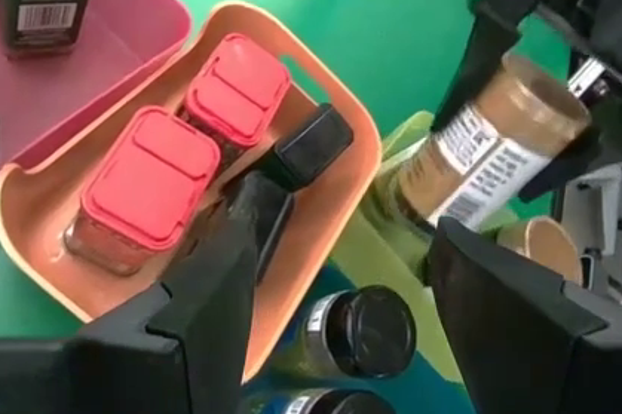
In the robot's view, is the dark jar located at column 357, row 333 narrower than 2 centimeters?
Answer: no
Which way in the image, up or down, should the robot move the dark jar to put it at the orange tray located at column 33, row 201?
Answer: up
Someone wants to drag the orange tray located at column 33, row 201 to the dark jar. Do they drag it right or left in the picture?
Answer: right
